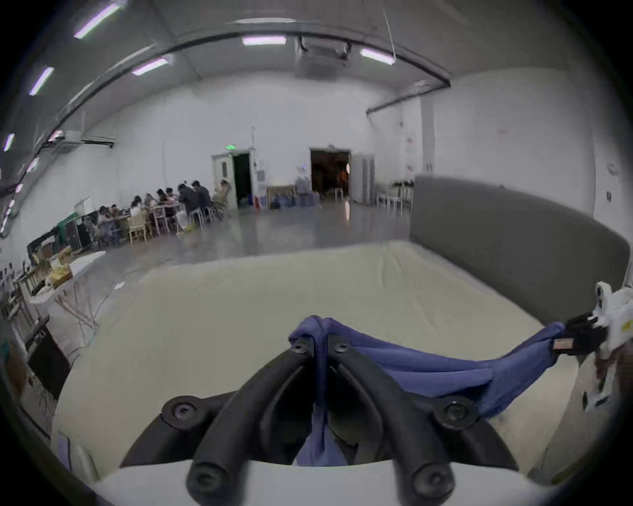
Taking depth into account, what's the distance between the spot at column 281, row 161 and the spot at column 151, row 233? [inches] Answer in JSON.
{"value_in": 189.1}
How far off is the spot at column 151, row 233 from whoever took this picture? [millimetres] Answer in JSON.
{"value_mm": 3724}
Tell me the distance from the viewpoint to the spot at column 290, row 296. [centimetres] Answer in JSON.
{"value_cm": 77.5}
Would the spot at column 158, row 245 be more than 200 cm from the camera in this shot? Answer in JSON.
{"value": true}
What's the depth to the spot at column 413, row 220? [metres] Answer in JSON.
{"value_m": 1.269}
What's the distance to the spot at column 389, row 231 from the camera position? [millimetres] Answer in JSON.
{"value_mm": 3518}
